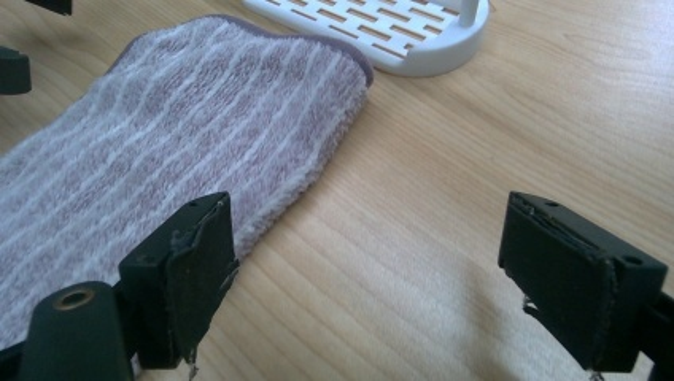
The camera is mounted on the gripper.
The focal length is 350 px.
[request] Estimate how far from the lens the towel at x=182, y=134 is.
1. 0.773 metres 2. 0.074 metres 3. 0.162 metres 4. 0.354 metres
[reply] 3
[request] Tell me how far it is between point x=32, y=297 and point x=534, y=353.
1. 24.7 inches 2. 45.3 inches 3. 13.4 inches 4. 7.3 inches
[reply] 4
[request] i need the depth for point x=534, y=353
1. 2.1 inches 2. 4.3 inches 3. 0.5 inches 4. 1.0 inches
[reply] 2
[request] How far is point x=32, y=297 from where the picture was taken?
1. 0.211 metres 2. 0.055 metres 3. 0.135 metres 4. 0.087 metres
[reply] 3
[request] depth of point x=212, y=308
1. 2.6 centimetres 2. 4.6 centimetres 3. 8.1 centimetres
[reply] 3
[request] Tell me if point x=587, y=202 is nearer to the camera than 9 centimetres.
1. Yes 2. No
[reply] 2
